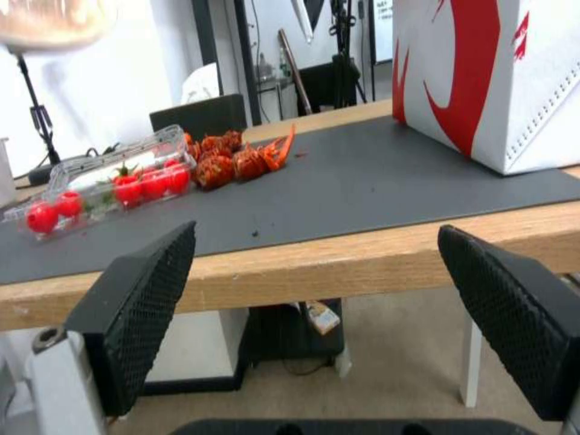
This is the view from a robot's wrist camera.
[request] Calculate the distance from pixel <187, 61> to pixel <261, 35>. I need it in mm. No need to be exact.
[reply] 1875
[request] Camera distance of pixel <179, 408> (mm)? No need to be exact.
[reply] 1151
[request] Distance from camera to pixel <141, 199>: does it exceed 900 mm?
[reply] No
